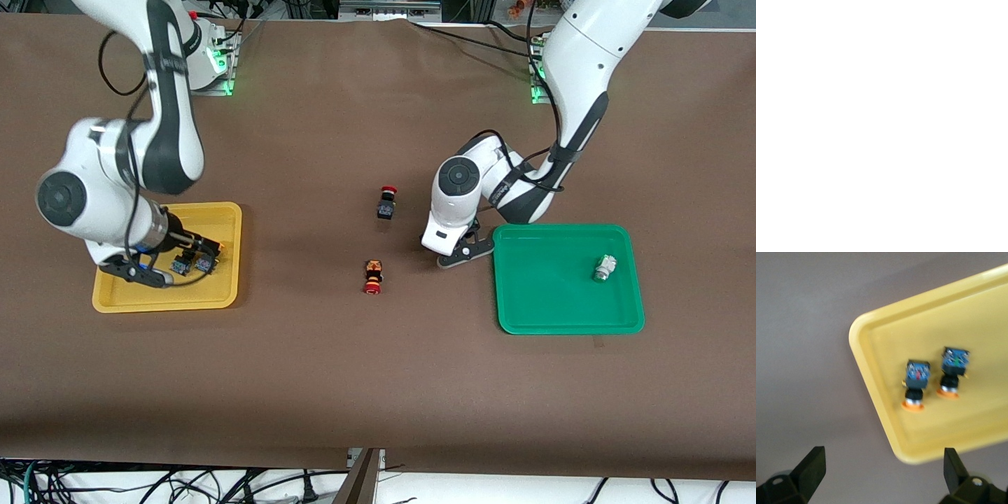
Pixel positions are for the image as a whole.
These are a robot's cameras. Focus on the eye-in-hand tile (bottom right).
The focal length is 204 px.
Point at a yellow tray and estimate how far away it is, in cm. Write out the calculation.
Location: (889, 425)
Opposite edges: (953, 282), (1007, 439)
Size in pixels = sqrt((1007 - 953)^2 + (439 - 282)^2) = 166 px
True size: about 26.8 cm
Depth = focal length * true size / size in pixels = 204 * 26.8 / 166 = 32.9 cm
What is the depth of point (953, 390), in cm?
32.3
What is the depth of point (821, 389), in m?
0.353
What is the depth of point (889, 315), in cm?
29.2
